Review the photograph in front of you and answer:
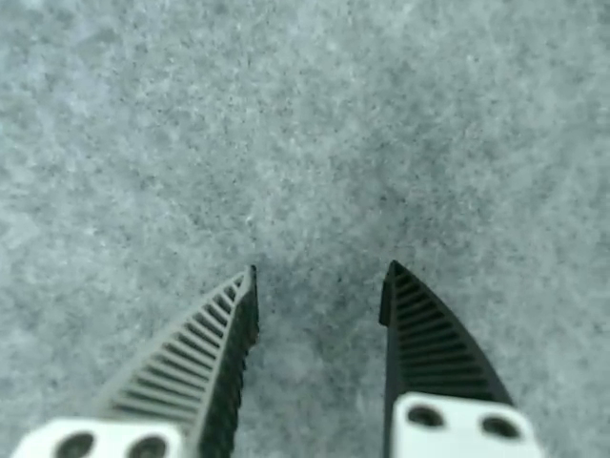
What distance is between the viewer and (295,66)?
129 millimetres

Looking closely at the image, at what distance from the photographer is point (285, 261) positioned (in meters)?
0.134

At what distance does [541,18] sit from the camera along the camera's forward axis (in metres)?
0.145

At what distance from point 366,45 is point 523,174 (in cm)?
7.0

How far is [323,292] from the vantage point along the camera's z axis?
0.137 metres

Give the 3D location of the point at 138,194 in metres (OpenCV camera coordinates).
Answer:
(-0.047, -0.011, 0.123)

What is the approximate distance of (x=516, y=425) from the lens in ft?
0.238

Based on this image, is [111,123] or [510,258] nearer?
[111,123]

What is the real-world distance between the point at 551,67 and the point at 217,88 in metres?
0.113

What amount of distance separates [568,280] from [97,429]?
0.157m

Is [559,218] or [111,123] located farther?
[559,218]

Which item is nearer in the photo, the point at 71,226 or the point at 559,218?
the point at 71,226

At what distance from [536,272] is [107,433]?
0.470 feet

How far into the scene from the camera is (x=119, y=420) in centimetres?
7.5

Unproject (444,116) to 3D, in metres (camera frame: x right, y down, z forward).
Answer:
(0.046, -0.037, 0.141)

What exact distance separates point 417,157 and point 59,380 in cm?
12.7

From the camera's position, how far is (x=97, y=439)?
68 millimetres

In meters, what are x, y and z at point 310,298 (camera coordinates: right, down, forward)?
(0.002, 0.021, 0.137)

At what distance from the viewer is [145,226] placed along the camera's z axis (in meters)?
0.124

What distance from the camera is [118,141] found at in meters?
0.120

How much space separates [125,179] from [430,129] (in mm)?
95
